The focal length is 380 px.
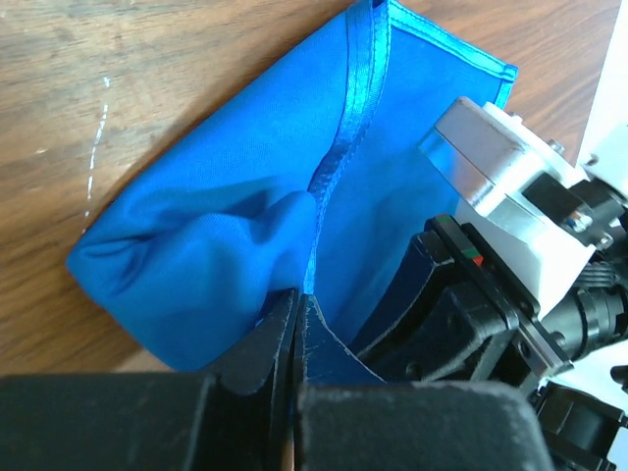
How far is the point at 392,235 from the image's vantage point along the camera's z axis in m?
0.23

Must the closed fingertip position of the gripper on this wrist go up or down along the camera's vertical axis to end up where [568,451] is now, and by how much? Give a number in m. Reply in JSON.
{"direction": "down", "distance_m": 0.173}

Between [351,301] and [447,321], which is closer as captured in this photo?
[447,321]

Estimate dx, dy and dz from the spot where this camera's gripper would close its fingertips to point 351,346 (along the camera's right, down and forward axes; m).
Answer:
(0.024, 0.031, 0.048)

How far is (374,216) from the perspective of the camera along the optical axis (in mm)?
208

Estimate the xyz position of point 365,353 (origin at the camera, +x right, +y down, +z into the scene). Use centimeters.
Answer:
(2.2, 5.6, 18.6)

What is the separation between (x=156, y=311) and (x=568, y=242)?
0.13 metres

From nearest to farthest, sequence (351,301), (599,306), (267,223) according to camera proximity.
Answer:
(267,223)
(599,306)
(351,301)

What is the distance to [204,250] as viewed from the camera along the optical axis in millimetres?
116

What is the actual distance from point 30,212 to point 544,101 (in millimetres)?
379

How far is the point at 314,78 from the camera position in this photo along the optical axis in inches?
5.31

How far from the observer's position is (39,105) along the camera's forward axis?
9.5cm

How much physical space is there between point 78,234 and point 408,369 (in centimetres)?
13.5

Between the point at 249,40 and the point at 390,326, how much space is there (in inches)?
5.19

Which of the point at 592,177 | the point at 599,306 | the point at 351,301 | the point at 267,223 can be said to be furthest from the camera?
the point at 351,301

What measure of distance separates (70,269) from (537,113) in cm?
36.5

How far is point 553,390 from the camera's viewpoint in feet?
1.31

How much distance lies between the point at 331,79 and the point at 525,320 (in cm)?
11.3

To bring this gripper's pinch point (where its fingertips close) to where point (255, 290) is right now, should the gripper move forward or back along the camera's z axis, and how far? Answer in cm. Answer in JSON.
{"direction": "back", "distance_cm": 2.2}

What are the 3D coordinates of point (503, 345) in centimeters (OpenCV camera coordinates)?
(7.0, 4.1, 14.5)

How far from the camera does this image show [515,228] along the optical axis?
11.8 cm

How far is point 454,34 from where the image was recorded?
20.6 cm

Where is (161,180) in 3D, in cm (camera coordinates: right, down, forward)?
(-4.8, -1.8, 11.5)

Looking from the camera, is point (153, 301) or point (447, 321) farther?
point (447, 321)

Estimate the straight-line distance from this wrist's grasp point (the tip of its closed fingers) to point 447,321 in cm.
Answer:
5.9

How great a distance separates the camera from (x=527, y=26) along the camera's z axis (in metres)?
0.26

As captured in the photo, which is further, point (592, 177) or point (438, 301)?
point (438, 301)
